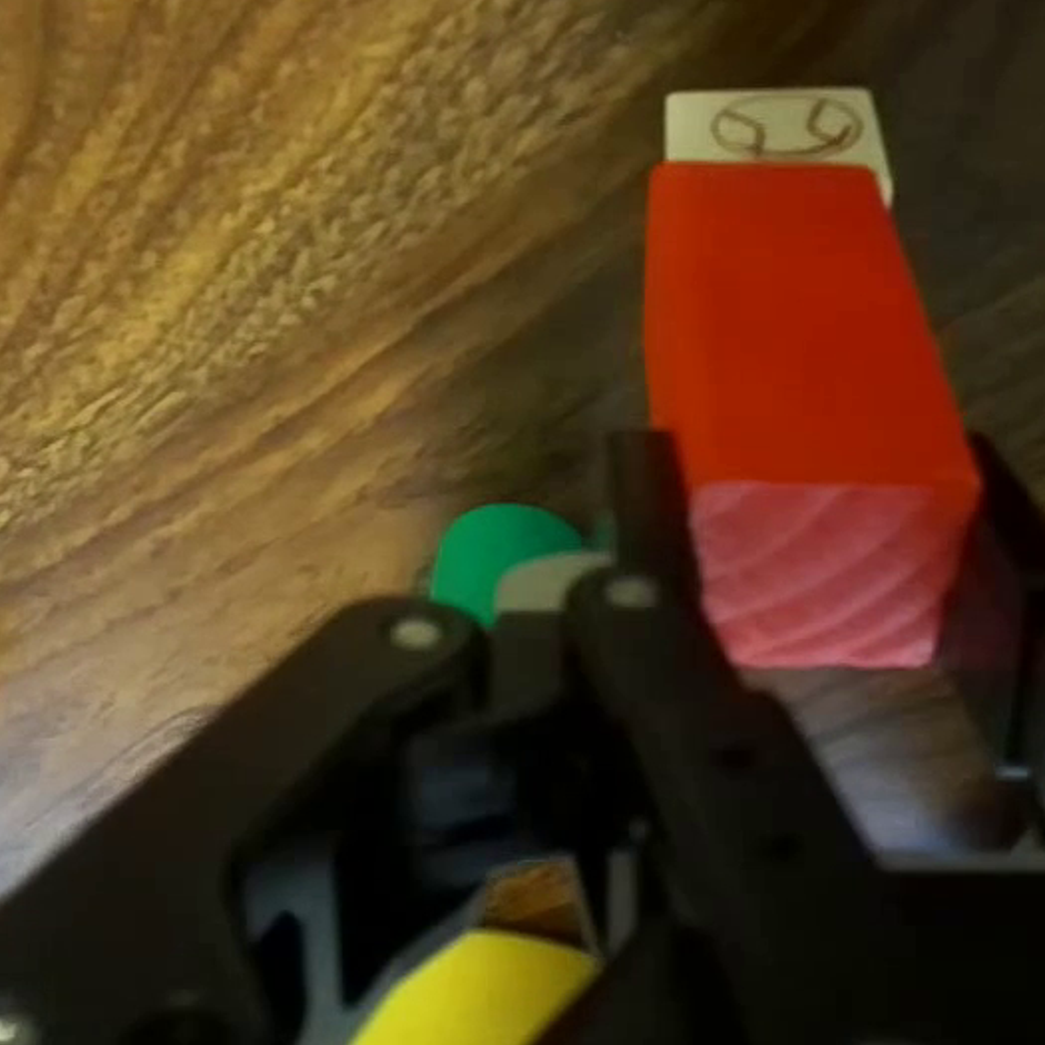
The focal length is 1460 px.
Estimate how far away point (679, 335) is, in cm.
16.5
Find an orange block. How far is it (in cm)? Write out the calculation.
Pixel: (805, 405)
Endpoints: (677, 445), (942, 373)
Apparent size = √((942 - 677)² + (445 - 373)²) = 275 px
Physical size ≈ 3.0 cm
Depth = focal length · physical size / apparent size = 1460 · 3.0 / 275 = 15.9 cm
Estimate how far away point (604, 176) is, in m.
0.230
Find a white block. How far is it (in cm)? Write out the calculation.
Pixel: (733, 126)
Endpoints: (665, 104), (884, 147)
Apparent size = √((884 - 665)² + (147 - 104)²) = 223 px
Physical size ≈ 3.2 cm
Depth = focal length · physical size / apparent size = 1460 · 3.2 / 223 = 21.0 cm
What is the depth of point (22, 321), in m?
0.256
